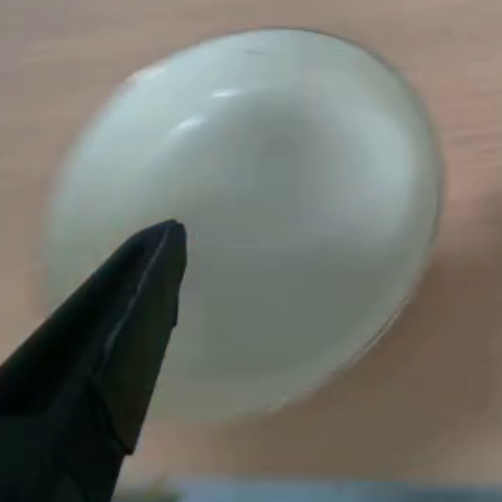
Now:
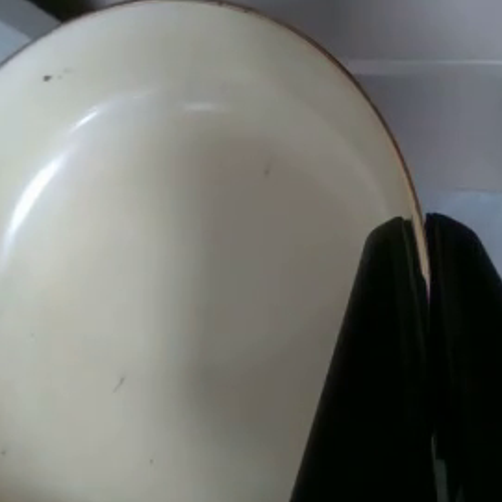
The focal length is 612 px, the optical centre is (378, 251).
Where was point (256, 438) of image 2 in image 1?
out of view
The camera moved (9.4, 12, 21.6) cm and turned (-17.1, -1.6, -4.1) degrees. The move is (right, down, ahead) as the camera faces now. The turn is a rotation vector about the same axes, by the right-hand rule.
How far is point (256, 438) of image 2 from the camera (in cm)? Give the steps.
Match in image 1: out of view, so can't triangulate
Depth by eye ≈ 16.9 cm
